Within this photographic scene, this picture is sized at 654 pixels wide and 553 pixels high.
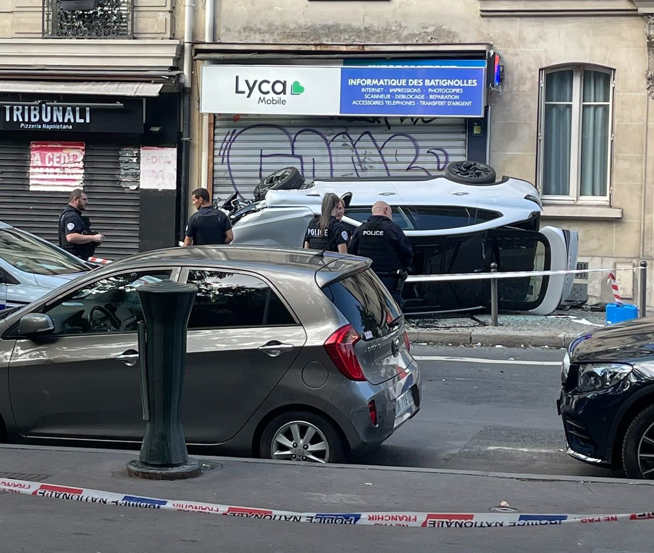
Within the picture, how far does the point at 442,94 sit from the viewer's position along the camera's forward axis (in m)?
16.2

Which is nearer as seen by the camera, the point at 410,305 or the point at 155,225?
the point at 410,305

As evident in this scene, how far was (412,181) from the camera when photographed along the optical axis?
13.9 m

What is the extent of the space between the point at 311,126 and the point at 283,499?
12181mm

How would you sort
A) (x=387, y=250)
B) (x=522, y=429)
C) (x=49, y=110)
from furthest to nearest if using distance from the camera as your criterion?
(x=49, y=110) → (x=387, y=250) → (x=522, y=429)

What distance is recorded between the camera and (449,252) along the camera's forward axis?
13.4 m

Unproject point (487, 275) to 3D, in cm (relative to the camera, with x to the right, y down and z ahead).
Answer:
(204, -1, 1301)

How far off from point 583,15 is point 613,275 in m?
4.89

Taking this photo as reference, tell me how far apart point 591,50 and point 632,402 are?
1148 centimetres

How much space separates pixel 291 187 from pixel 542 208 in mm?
4088

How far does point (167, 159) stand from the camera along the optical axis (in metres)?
17.4

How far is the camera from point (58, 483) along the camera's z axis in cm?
562

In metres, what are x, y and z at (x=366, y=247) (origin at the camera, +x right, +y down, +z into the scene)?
(0.42, -0.30, 10.84)

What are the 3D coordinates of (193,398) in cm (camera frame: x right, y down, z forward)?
(-83, 75, 635)

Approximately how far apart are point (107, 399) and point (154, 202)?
36.9 ft

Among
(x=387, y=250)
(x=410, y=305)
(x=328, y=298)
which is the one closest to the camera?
(x=328, y=298)

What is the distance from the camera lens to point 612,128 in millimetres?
16328

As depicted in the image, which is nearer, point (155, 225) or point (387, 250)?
point (387, 250)

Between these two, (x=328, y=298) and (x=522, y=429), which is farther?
(x=522, y=429)

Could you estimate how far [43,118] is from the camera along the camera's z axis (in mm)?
17312

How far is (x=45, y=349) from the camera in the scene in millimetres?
6578

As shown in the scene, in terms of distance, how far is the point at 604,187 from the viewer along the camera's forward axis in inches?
656

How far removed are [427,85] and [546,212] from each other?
276 cm
